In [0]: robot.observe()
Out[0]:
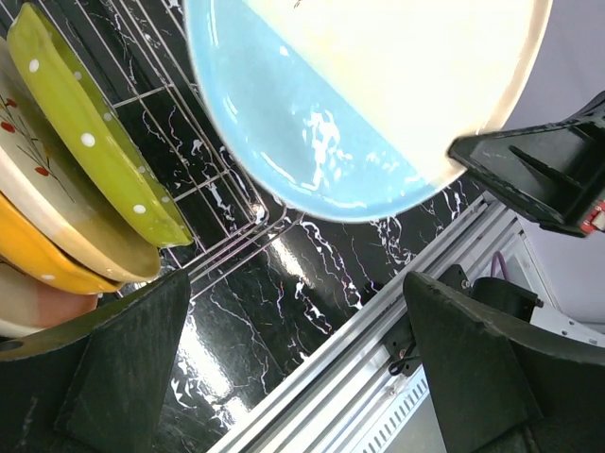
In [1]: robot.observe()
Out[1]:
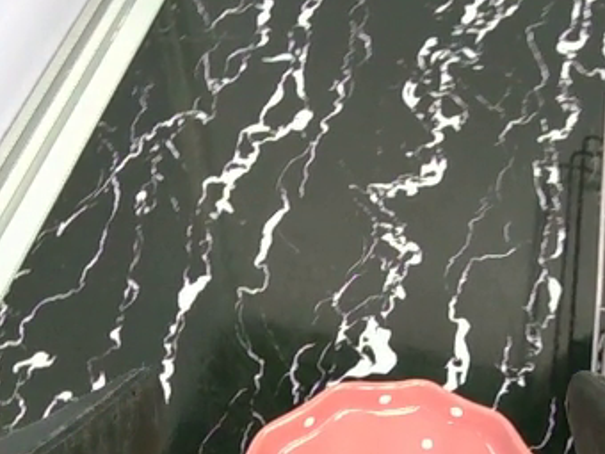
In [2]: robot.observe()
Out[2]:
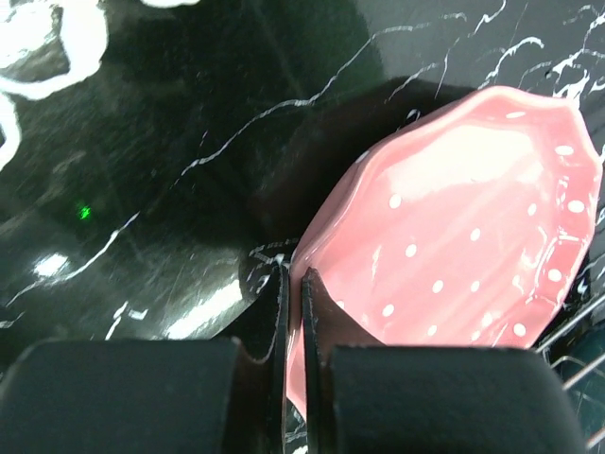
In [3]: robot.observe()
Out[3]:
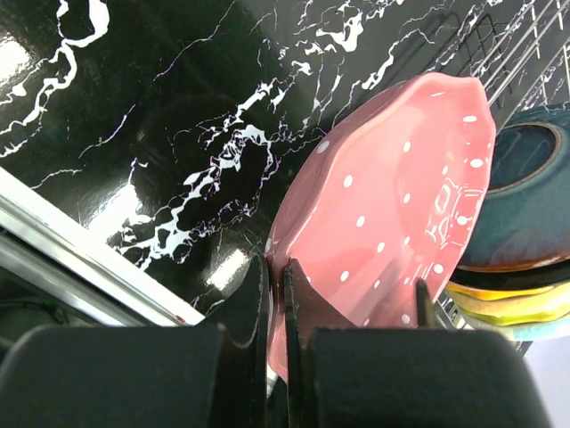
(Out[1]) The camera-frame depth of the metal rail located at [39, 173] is 0.523 metres.
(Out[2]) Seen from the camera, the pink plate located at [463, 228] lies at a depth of 0.187 metres.
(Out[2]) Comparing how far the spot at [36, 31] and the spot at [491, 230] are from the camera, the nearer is the spot at [36, 31].
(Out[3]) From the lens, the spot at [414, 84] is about 0.140 metres away.
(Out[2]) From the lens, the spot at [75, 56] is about 0.108 metres away.
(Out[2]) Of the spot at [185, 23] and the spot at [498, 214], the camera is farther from the spot at [498, 214].
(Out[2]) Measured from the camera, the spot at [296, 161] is 0.149 metres away.
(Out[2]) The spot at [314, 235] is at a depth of 0.134 metres.
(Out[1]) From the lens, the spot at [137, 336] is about 0.442 metres away.
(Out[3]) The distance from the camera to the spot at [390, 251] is 0.199 metres.
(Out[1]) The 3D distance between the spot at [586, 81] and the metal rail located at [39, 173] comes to 0.428 metres.
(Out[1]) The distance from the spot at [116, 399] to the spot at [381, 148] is 0.418 metres.
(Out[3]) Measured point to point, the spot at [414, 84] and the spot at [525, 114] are 0.286 metres apart.
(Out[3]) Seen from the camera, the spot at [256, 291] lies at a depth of 0.101 metres.
